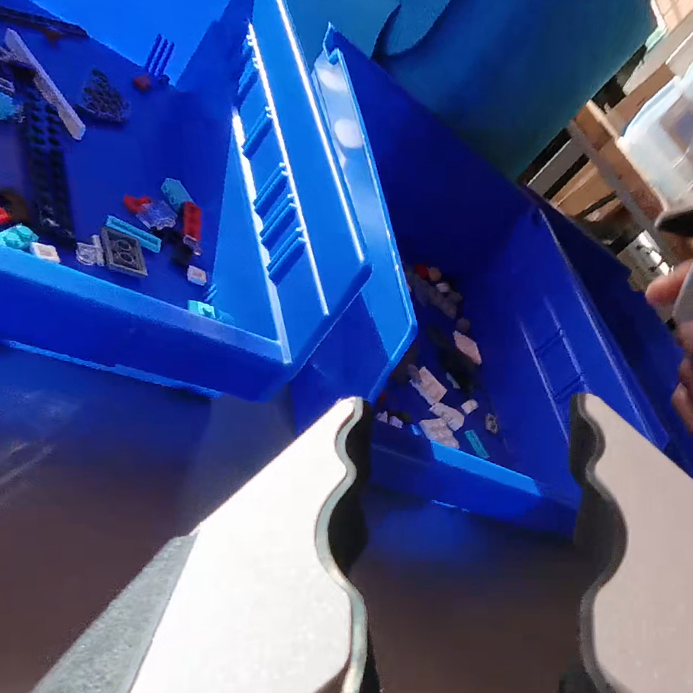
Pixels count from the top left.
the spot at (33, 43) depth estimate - 0.410 meters
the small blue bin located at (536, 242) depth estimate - 0.511 meters
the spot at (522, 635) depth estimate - 0.316 meters
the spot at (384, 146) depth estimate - 0.492 meters
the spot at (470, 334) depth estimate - 0.532 meters
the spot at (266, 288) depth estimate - 0.301 meters
